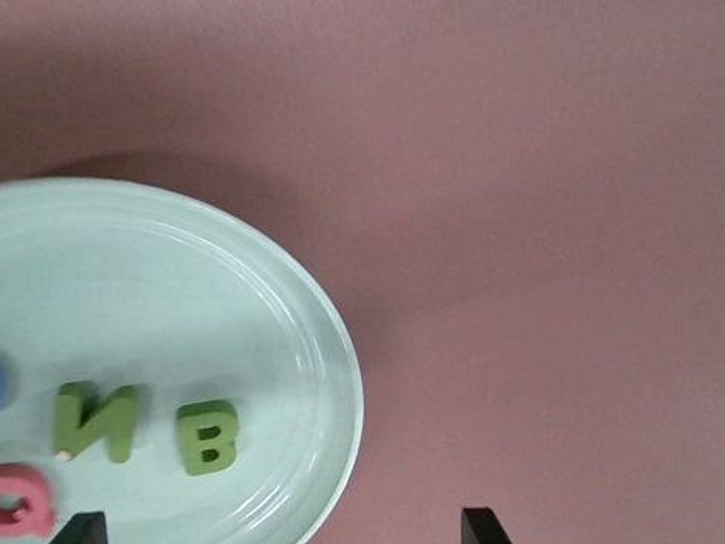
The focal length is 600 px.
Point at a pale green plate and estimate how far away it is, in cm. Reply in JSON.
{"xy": [109, 282], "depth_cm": 21.7}
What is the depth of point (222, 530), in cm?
27.2
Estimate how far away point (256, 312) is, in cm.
23.4
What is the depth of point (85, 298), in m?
0.218
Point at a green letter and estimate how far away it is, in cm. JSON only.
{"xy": [205, 425], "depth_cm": 24.2}
